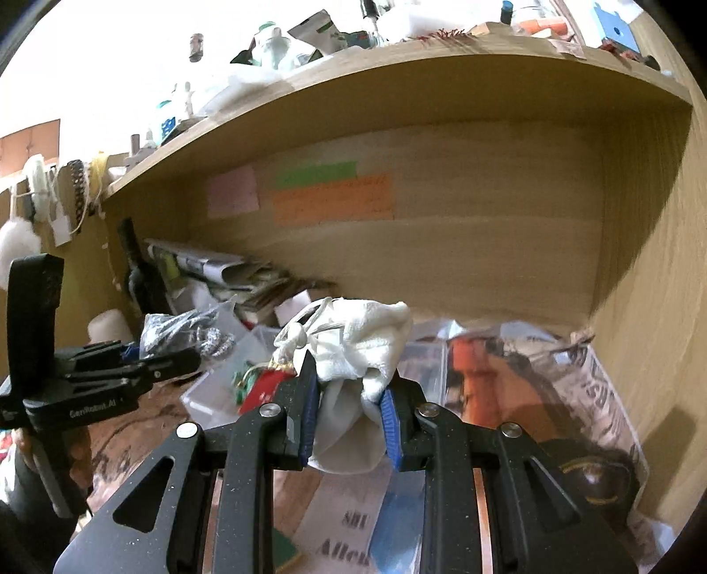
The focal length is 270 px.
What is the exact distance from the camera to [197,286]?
0.39 meters

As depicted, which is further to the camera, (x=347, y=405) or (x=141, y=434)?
(x=141, y=434)

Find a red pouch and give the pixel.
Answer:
(265, 389)

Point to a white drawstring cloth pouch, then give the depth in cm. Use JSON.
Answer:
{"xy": [354, 353], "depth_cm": 10.2}

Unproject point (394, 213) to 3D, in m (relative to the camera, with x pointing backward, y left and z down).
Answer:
(-0.367, -0.066, -0.112)

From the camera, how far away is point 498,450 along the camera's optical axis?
0.195 ft

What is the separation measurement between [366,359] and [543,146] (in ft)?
1.15

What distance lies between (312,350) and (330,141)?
345 millimetres

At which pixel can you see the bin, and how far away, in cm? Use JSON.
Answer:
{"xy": [212, 393], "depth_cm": 27.2}

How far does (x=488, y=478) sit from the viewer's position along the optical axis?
0.06 meters

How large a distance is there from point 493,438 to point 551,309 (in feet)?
1.18

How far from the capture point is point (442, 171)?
0.32m

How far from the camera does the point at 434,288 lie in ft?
1.27

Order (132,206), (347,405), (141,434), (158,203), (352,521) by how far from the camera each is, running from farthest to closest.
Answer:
(158,203) > (132,206) > (141,434) > (352,521) > (347,405)

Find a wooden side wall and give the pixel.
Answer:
(654,265)

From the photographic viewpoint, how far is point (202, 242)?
54.2 cm

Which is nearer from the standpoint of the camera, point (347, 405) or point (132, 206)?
point (347, 405)

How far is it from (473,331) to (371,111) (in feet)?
1.08

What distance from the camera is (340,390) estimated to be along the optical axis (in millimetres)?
103

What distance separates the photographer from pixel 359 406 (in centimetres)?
10.3

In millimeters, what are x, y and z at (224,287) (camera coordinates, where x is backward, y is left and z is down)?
(-400, 192, -8)
